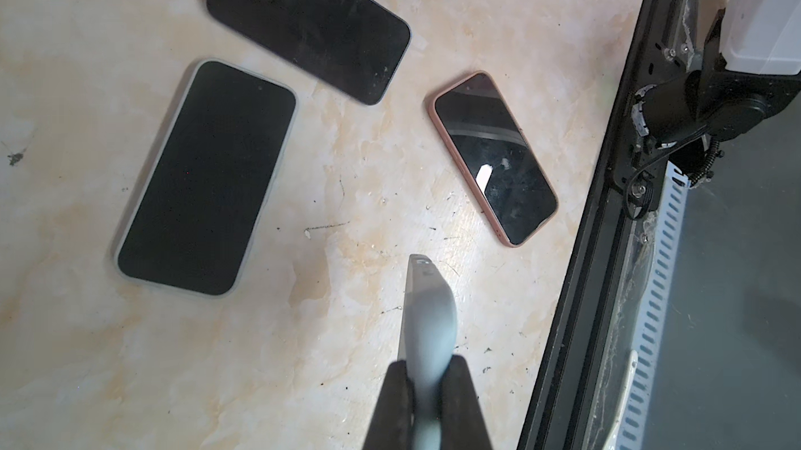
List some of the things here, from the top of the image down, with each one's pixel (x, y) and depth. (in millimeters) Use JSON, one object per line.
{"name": "pink-framed smartphone", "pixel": [473, 120], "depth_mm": 351}
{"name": "black smartphone", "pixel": [192, 224], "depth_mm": 256}

